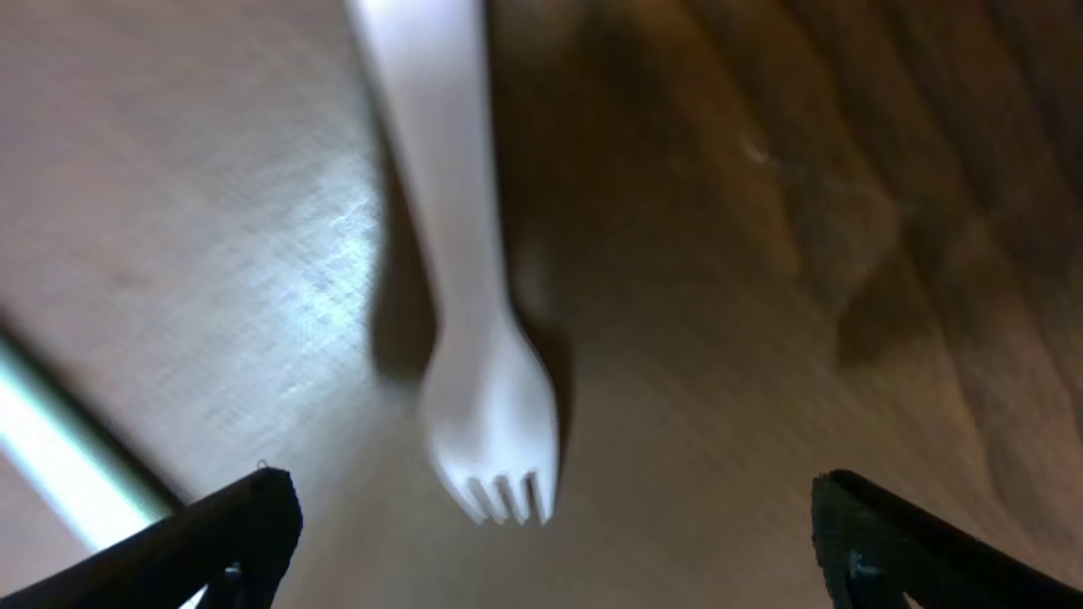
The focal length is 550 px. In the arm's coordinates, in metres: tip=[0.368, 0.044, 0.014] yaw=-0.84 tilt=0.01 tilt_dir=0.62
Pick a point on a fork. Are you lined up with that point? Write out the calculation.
Fork: at (486, 388)
Where the gripper would land: (541, 425)
Offset right in the picture ≈ -0.011 m
Offset up in the picture ≈ 0.009 m
Picture right, in the arm's axes = (cos(yaw), sin(yaw)) = (cos(-0.84), sin(-0.84)) = (0.667, -0.745)
Picture up, in the arm's axes = (-sin(yaw), cos(yaw)) = (0.745, 0.667)
Move = offset right × picture right + offset up × picture up = -0.011 × (0.667, -0.745) + 0.009 × (0.745, 0.667) = (-0.001, 0.014) m
New position = tip + move = (0.368, 0.044) + (-0.001, 0.014) = (0.367, 0.058) m
Distance to move = √((-0.001)² + 0.014²) = 0.014 m
Lined up (within 0.02 m)? 0.014 < 0.02, so yes
